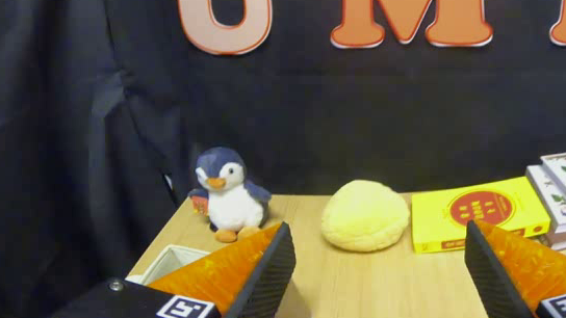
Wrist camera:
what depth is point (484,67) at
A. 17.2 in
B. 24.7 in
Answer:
B.
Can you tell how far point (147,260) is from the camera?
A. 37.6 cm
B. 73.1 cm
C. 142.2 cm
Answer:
B.
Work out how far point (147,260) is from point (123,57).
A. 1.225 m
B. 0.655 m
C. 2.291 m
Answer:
B.
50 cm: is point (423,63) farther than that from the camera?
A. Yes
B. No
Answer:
A.
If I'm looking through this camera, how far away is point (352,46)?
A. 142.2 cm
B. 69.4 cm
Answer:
B.
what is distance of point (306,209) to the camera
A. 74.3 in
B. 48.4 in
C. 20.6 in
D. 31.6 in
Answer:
D.
